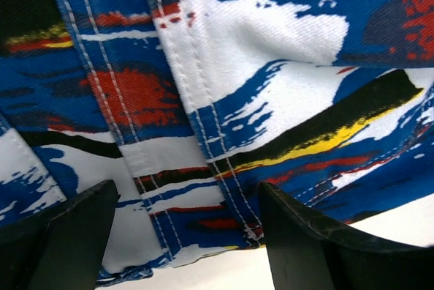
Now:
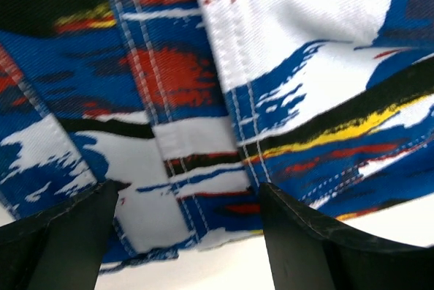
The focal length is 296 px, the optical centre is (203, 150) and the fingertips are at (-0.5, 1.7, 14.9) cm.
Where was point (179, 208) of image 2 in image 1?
[152, 225]
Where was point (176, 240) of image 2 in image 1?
[149, 258]
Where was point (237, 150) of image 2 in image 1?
[207, 166]
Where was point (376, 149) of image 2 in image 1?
[349, 162]
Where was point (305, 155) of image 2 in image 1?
[278, 169]
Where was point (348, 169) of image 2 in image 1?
[322, 182]
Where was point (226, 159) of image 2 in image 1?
[197, 174]
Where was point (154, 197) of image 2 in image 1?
[127, 213]
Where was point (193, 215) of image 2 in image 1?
[165, 232]
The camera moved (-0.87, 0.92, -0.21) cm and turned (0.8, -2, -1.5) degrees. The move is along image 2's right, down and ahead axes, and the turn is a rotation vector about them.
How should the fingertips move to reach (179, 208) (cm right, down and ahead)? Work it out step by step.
In image 1: (152, 225)
Lens distortion: small
Corrected for the turn = (152, 225) rotated by (-0.8, 2, 1.5) degrees = (160, 228)
Disparity in y = 228 - 208 = 20 px
Pixels from centre = 228 - 150 = 78 px
Depth = (focal length * move down - pixels from centre * move ahead) / disparity = (296 * 0.92 - 78 * (-0.21)) / 20 = (272.32 - (-16.38)) / 20 = 288.7 / 20 = 14.4 cm
Right of the camera = (x - centre x) * depth / focal length = (179 - 203) * 14.4 / 296 = -1.2 cm
Down from the camera = (y - centre y) * depth / focal length = (208 - 150) * 14.4 / 296 = 2.8 cm
Offset = (right, down, depth) - fingertips = (-1.2, 2.8, 14.4) - (-0.5, 1.7, 14.9) = (-0.7, 1.1, -0.5) cm
Is that point where the fingertips would close? yes
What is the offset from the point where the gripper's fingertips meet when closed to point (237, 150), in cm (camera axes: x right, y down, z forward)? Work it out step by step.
In image 1: (207, 166)
Lens distortion: small
Corrected for the turn = (207, 166) rotated by (-0.8, 2, 1.5) degrees = (217, 170)
Disparity in x = 217 - 237 = -20 px
Pixels from centre = 217 - 203 = 14 px
Depth = (focal length * move right - pixels from centre * move ahead) / disparity = (296 * (-0.87) - 14 * (-0.21)) / (-20) = (-257.52 - (-2.94)) / (-20) = -254.58 / (-20) = 12.7 cm
Right of the camera = (x - centre x) * depth / focal length = (237 - 203) * 12.7 / 296 = 1.5 cm
Down from the camera = (y - centre y) * depth / focal length = (150 - 150) * 12.7 / 296 = 0.0 cm
Offset = (right, down, depth) - fingertips = (1.5, 0.0, 12.7) - (-0.5, 1.7, 14.9) = (2.0, -1.7, -2.2) cm
Is that point where the fingertips would close? no
